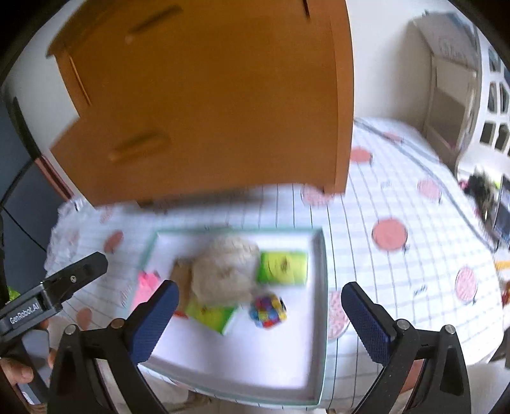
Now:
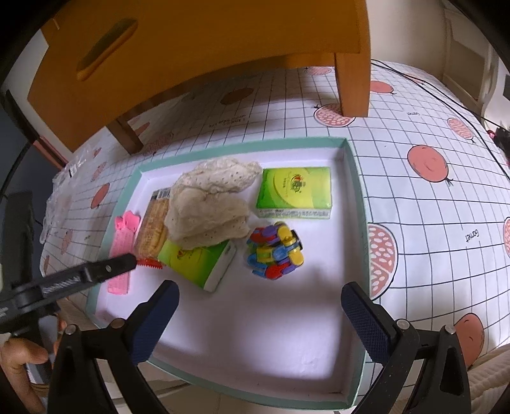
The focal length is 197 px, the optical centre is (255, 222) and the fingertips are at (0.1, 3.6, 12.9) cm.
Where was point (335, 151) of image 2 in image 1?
[314, 235]
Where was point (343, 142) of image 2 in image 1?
[320, 231]
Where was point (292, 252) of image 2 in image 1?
[279, 313]
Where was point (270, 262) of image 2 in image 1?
[266, 319]
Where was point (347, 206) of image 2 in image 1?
[320, 274]
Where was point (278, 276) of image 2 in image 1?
[271, 327]
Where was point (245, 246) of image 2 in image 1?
[250, 307]
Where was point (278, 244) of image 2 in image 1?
[271, 309]
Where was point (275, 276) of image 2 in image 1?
[269, 327]
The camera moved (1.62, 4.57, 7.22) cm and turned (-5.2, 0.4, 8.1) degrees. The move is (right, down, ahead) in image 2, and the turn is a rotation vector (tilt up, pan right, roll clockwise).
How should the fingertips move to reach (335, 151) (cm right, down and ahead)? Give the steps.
Match in image 1: (314, 235)
Lens distortion: too large to triangulate
Depth: about 18.1 cm
Right of the camera: about 8.2 cm
Down from the camera: about -7.4 cm
Offset = (right, down, depth) - fingertips = (8.2, -7.4, 18.1) - (0.1, 3.6, 12.9) = (8.1, -11.0, 5.2) cm
Between the fingers? no
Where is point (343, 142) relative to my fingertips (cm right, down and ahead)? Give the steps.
Match in image 1: (320, 231)
Lens distortion: too large to triangulate
Depth: about 17.1 cm
Right of the camera: about 8.9 cm
Down from the camera: about -8.0 cm
Offset = (right, down, depth) - fingertips = (8.9, -8.0, 17.1) - (0.1, 3.6, 12.9) = (8.8, -11.6, 4.2) cm
Between the fingers? no
